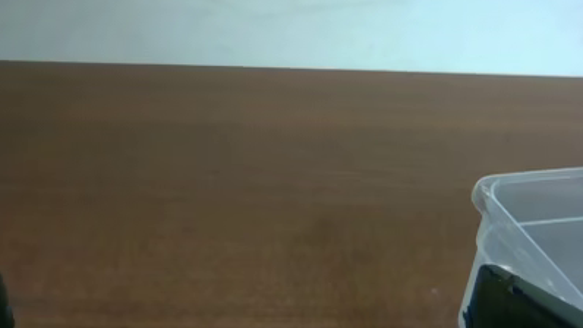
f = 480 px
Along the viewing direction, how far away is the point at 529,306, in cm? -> The depth is 8.3 cm.
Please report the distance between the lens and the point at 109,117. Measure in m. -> I'd estimate 0.488 m.
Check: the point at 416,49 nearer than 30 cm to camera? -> No
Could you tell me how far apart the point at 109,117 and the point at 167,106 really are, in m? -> Around 0.065 m.
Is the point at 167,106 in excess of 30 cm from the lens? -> Yes
